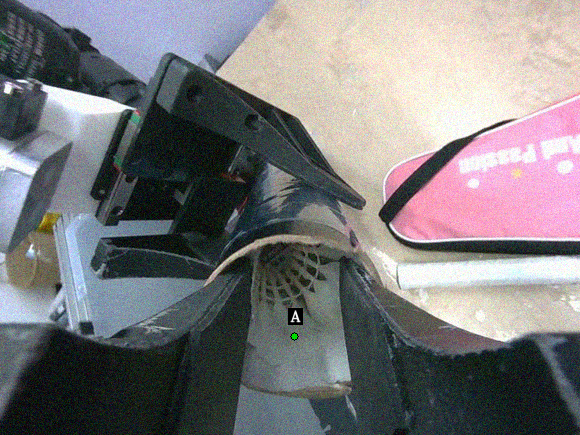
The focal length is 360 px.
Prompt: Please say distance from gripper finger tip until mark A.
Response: 3.3cm

